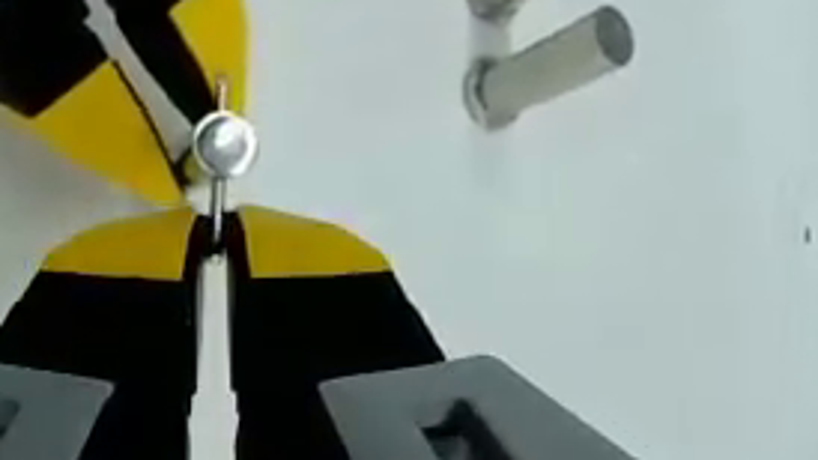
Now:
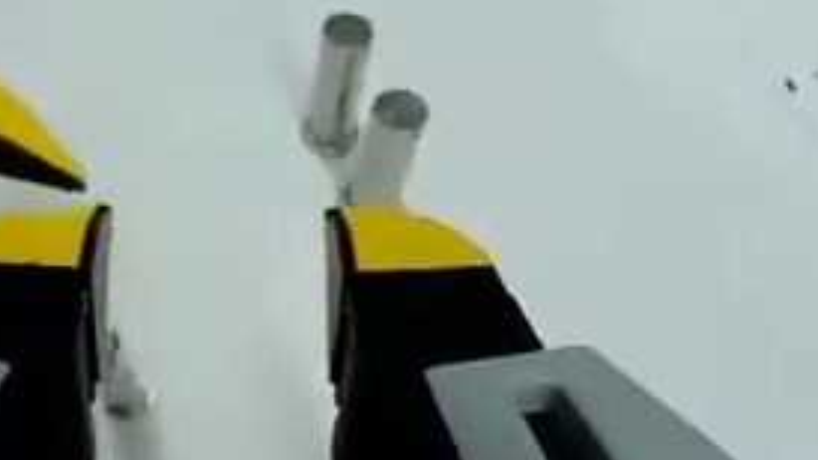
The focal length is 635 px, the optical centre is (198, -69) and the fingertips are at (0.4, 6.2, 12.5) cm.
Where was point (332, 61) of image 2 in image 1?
out of view
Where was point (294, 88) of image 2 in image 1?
out of view
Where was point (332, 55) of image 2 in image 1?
out of view
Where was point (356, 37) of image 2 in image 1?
out of view
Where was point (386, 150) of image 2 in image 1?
[569, 65]
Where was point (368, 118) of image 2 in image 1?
[568, 21]
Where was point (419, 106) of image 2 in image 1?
[628, 39]
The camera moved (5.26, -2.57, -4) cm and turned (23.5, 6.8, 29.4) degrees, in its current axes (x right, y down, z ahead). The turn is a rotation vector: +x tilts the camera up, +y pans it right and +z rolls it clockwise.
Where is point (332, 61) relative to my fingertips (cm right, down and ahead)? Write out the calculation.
Match in image 1: out of view, so can't triangulate
Estimated depth ≈ 22.8 cm
Right of the camera ≈ 5.0 cm
Down from the camera ≈ 4.8 cm
From the fingertips = (right, down, depth) - fingertips = (5.0, 4.8, 22.8) - (0.4, 6.2, 12.5) = (4.6, -1.4, 10.3) cm
Between the fingers? no
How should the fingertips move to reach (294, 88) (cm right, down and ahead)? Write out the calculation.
Match in image 1: out of view, so can't triangulate
Estimated depth ≈ 28.7 cm
Right of the camera ≈ 4.5 cm
Down from the camera ≈ 7.3 cm
From the fingertips = (right, down, depth) - fingertips = (4.5, 7.3, 28.7) - (0.4, 6.2, 12.5) = (4.1, 1.1, 16.2) cm
Between the fingers? no
